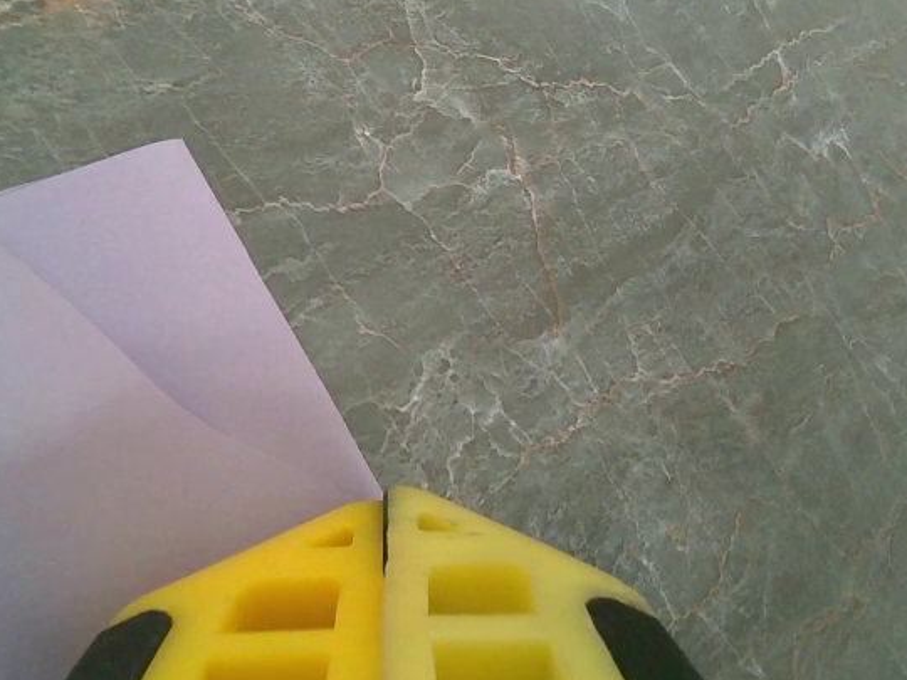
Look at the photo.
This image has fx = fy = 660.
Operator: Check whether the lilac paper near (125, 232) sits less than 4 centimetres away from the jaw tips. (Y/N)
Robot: N
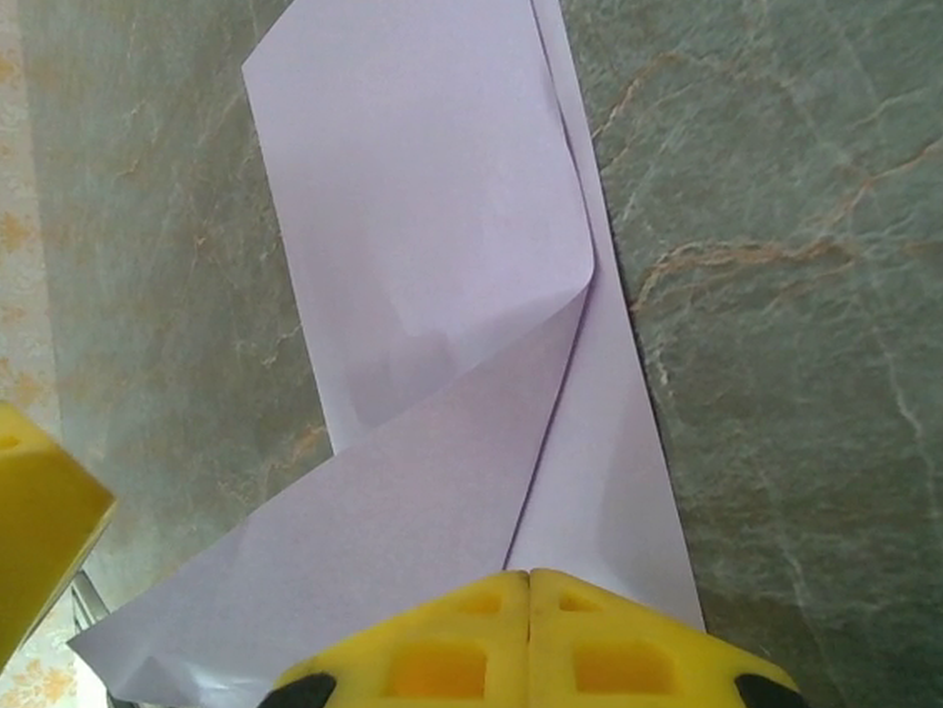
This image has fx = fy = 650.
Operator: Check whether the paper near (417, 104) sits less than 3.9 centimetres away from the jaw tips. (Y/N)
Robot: N
